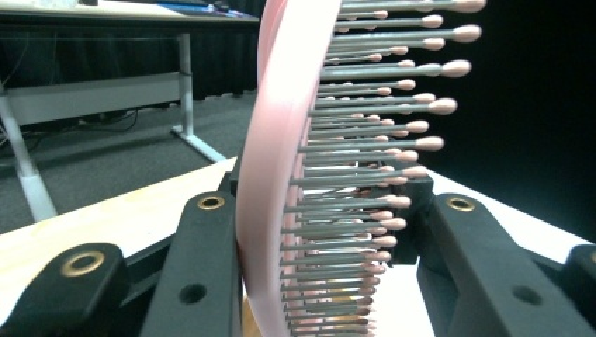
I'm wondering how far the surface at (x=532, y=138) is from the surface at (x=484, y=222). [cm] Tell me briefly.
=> Going straight from the surface at (x=484, y=222) to the surface at (x=532, y=138) covers 91.5 cm.
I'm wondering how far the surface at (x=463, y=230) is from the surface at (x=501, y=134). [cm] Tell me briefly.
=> Going straight from the surface at (x=501, y=134) to the surface at (x=463, y=230) covers 91.1 cm.
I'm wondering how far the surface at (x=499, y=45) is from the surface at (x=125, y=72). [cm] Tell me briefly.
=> Going straight from the surface at (x=125, y=72) to the surface at (x=499, y=45) covers 176.4 cm.
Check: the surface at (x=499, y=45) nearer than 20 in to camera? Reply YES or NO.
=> NO
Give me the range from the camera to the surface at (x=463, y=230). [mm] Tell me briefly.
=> The surface at (x=463, y=230) appears at a camera distance of 67 mm.
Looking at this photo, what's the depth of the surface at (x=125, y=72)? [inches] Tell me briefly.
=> In camera coordinates, the surface at (x=125, y=72) has a depth of 67.0 in.
